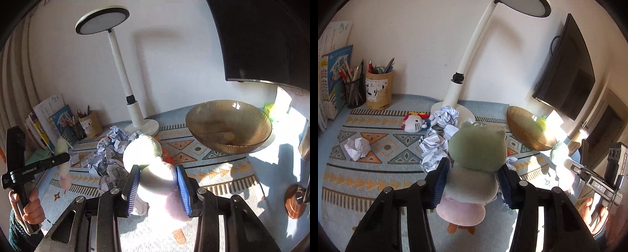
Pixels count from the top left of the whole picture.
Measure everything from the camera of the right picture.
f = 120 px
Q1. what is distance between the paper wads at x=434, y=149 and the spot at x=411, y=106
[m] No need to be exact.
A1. Roughly 0.23 meters

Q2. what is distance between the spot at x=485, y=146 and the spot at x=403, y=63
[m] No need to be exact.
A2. Roughly 0.39 meters

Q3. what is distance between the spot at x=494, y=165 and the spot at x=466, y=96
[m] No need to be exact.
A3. Roughly 0.43 meters

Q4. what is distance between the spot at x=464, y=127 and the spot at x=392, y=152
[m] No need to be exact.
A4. Roughly 0.21 meters

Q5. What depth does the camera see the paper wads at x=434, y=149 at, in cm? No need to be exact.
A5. Roughly 23 centimeters

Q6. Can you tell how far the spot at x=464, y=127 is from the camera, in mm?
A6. Roughly 121 millimeters

